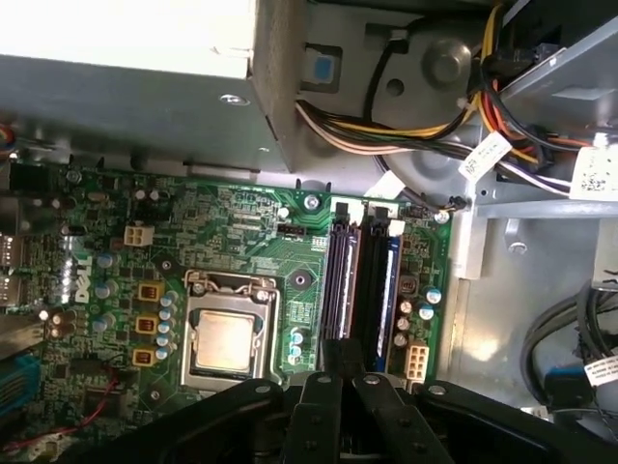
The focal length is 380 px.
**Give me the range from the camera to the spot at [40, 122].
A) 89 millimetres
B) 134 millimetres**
B) 134 millimetres

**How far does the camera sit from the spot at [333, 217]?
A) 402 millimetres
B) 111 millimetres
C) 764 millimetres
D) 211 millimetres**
D) 211 millimetres

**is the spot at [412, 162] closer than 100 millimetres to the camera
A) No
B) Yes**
A) No

